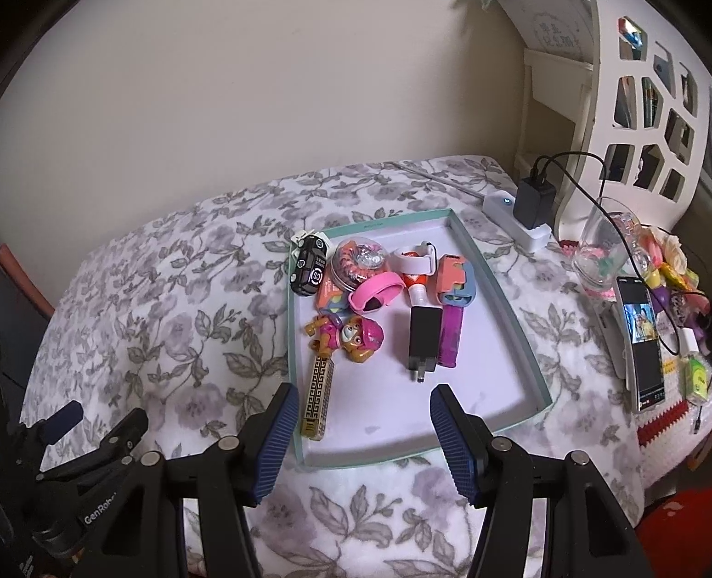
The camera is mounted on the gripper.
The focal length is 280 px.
The picture puts the spot at (356, 309) at a depth of 27.5cm.
The camera's distance to the spot at (338, 541) comes out to 16.9cm.
Relative to the camera, the spot at (407, 110) sits at a depth of 49.4cm.
How much farther the spot at (502, 235) is than the spot at (476, 368) from the camera: 11.9cm.
The depth of the spot at (576, 250) is 33.4cm.
Along the camera's viewing axis, the spot at (263, 257) is 41.5cm out.
